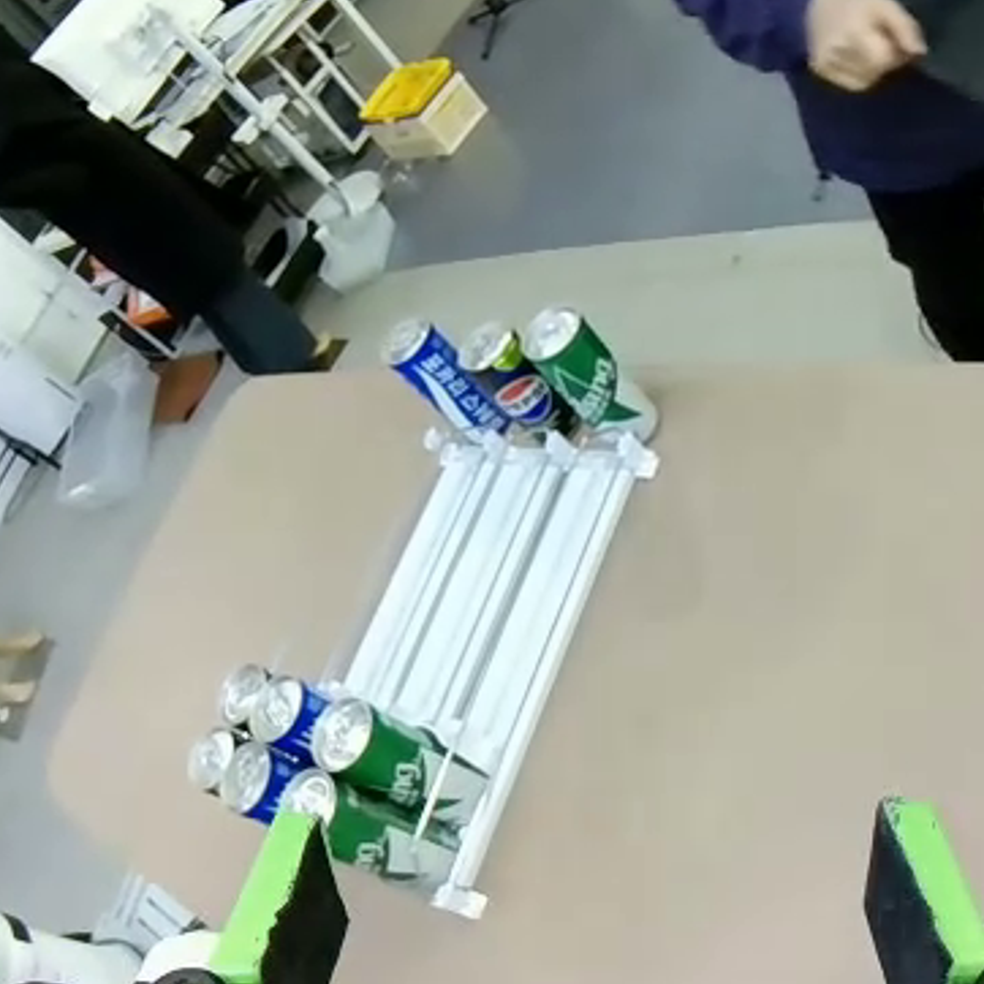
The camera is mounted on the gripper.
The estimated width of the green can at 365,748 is 47 mm.
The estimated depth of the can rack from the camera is 802 mm.
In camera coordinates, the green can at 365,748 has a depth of 598 mm.
